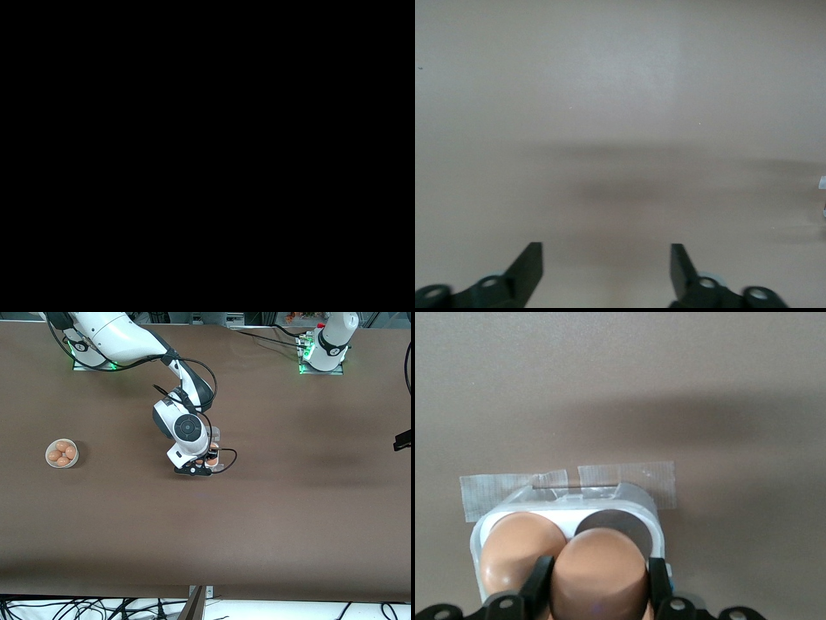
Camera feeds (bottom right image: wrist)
> Depth ordering question: the brown egg @ (602, 587) in front of the spot at (550, 345) relative to the camera? Return a boolean.
True
> What's the straight distance from the spot at (650, 586) over to the brown egg @ (602, 587)? A rough figure will do.
2 cm
> Camera-to-spot at (650, 586) range? A rough figure will do.
14 cm
> Work out how far the spot at (491, 403) is from the camera's viewpoint. A rough figure will do.
19 cm
> For this image, determine the depth of the spot at (640, 340). A rough figure will do.
18 cm
